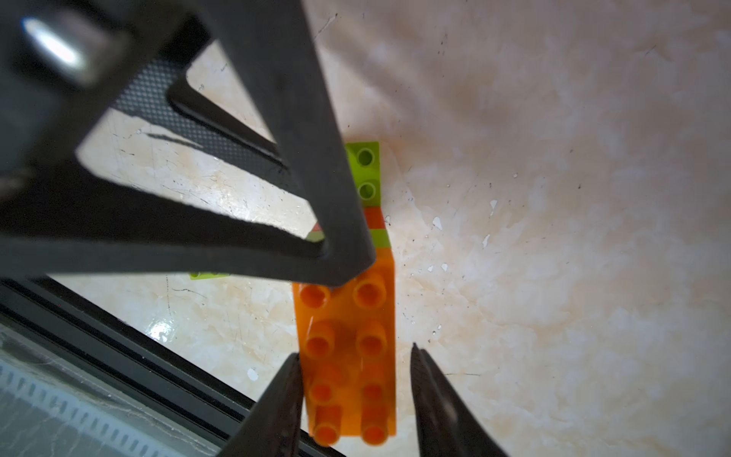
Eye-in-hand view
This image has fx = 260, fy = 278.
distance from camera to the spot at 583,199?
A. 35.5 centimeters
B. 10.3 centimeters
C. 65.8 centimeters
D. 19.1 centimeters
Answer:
D. 19.1 centimeters
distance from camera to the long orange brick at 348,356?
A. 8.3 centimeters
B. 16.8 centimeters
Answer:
A. 8.3 centimeters
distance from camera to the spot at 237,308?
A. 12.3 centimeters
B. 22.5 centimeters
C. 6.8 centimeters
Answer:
B. 22.5 centimeters
